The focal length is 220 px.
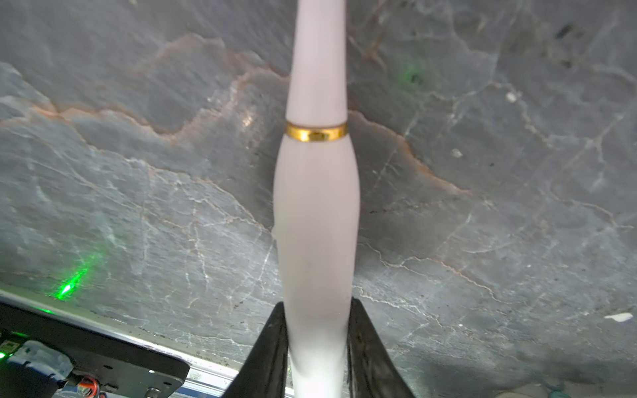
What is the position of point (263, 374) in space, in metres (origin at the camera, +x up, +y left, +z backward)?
(-0.049, 0.015, -0.064)

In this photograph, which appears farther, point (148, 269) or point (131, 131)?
point (148, 269)

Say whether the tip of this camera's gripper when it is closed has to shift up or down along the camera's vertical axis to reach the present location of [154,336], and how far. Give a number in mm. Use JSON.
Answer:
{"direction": "down", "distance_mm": 41}

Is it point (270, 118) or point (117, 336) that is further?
point (117, 336)

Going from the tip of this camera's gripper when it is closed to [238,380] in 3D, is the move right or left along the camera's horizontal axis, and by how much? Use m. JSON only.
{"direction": "left", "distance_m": 0.022}

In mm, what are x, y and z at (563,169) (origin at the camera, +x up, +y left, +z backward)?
(6, -81, -73)

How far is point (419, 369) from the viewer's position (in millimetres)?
159

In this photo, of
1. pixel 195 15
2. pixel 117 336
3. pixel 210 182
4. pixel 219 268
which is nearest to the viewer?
pixel 195 15

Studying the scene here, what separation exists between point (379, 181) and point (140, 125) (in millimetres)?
79

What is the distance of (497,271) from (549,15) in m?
0.091

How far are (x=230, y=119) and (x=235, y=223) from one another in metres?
0.040

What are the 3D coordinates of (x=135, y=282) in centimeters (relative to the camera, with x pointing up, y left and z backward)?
(-4.4, 9.3, -11.4)

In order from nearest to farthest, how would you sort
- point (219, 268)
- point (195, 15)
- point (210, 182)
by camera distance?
point (195, 15) → point (210, 182) → point (219, 268)

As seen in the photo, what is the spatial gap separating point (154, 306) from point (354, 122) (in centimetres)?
14.4

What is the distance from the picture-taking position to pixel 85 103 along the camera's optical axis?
0.067 meters

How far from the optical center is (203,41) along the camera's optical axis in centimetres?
5.7

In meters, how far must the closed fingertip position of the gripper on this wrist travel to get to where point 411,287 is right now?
0.048

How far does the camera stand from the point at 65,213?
9.1 centimetres

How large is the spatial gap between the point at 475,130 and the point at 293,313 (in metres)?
0.081

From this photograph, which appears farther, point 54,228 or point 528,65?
point 54,228

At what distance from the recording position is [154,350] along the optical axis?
0.505 ft

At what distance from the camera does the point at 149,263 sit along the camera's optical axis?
10.6 centimetres

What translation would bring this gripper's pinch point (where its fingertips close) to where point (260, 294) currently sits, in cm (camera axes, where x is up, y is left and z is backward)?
(0.0, 3.0, -2.1)

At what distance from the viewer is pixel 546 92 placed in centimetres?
6.1

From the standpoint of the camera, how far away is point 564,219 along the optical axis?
84mm

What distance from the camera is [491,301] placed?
0.113 metres

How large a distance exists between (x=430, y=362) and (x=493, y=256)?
10.1 centimetres
